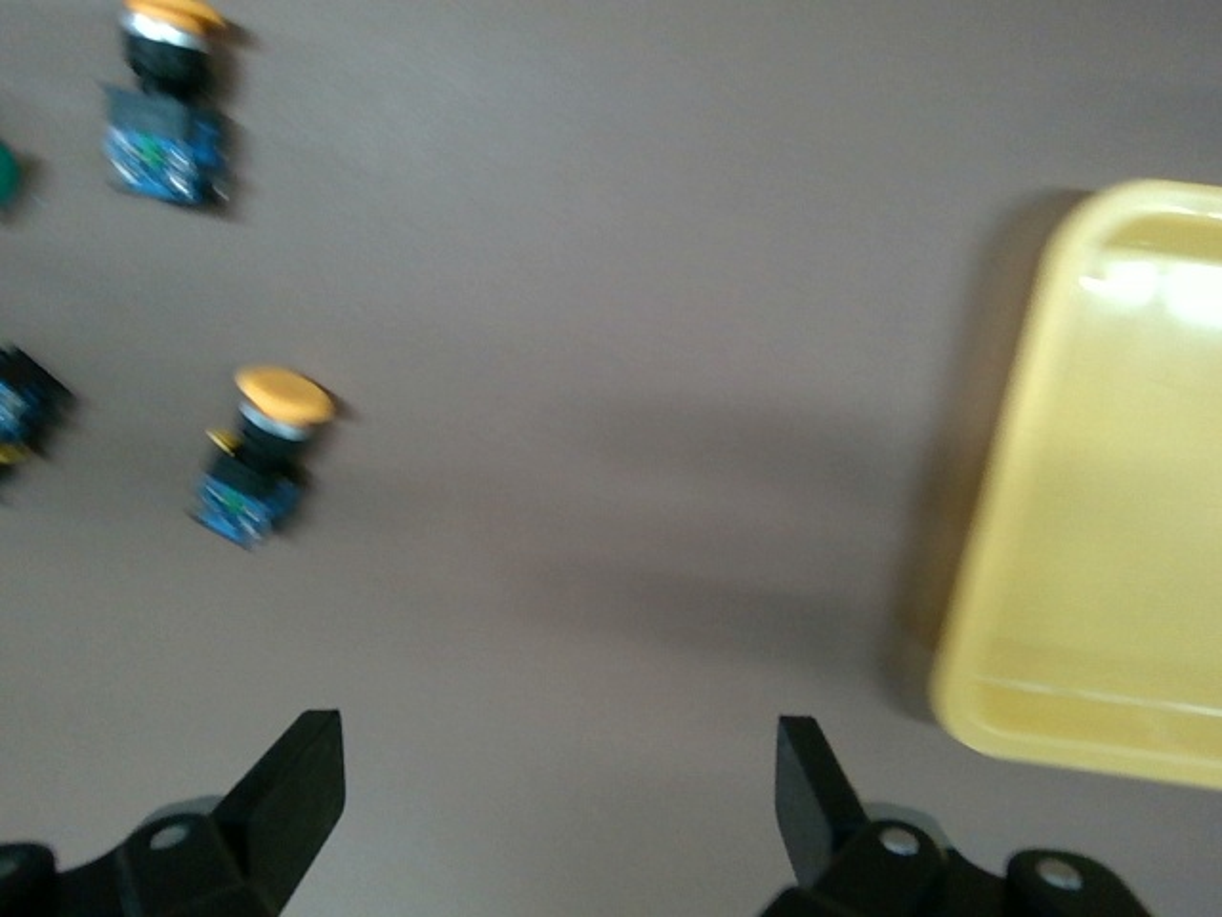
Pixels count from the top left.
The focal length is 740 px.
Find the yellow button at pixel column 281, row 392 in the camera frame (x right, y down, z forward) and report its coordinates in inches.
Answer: [-5.9, -1.2, 13.1]
